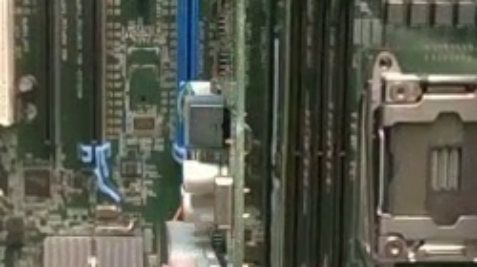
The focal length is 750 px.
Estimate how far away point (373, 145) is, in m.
0.334
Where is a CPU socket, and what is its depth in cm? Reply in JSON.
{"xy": [445, 136], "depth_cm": 33.3}
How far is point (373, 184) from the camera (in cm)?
33.3
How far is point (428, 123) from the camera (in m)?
0.333
